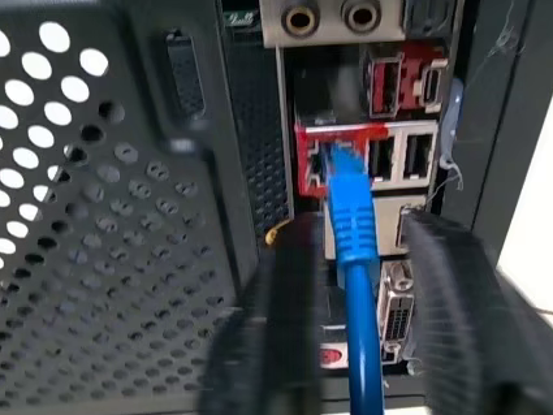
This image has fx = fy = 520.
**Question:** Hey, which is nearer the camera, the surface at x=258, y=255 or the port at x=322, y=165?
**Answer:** port at x=322, y=165

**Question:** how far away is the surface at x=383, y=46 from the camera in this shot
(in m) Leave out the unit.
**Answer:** 0.102

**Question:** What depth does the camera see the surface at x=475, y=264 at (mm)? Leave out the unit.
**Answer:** 73

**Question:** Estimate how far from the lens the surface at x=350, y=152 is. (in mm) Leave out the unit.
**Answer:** 116

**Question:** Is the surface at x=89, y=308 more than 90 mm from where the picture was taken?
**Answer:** Yep.

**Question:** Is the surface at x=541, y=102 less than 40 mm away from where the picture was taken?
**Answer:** Nope.

